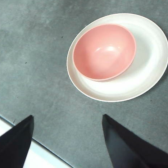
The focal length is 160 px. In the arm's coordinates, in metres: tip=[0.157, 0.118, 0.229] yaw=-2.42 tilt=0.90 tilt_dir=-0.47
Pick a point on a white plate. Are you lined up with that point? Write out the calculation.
White plate: at (150, 64)
Going straight down, the gripper lands at: (115, 143)
Offset right in the picture: about 0.086 m
Offset up in the picture: about 0.144 m
Picture right, in the arm's axes = (cos(yaw), sin(yaw)) = (cos(-2.42), sin(-2.42)) = (-0.751, -0.661)
Picture up, in the arm's axes = (-sin(yaw), cos(yaw)) = (0.661, -0.751)
Move = offset right * picture right + offset up * picture up = 0.086 * (-0.751, -0.661) + 0.144 * (0.661, -0.751) = (0.031, -0.165) m
Goal = tip + move = (0.157, 0.118) + (0.031, -0.165) = (0.188, -0.047) m
Distance to move = sqrt(0.031^2 + (-0.165)^2) = 0.168 m
Lined up (within 0.02 m)? 0.168 >= 0.02, so no
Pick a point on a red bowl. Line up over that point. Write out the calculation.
Red bowl: at (104, 52)
Going straight down, the gripper lands at: (115, 143)
Offset right in the picture: about 0.000 m
Offset up in the picture: about 0.196 m
Picture right, in the arm's axes = (cos(yaw), sin(yaw)) = (cos(-2.42), sin(-2.42)) = (-0.751, -0.661)
Picture up, in the arm's axes = (-sin(yaw), cos(yaw)) = (0.661, -0.751)
Move = offset right * picture right + offset up * picture up = 0.000 * (-0.751, -0.661) + 0.196 * (0.661, -0.751) = (0.130, -0.147) m
Goal = tip + move = (0.157, 0.118) + (0.130, -0.147) = (0.287, -0.029) m
Distance to move = sqrt(0.130^2 + (-0.147)^2) = 0.196 m
Lined up before moving (within 0.02 m)? 0.196 >= 0.02, so no
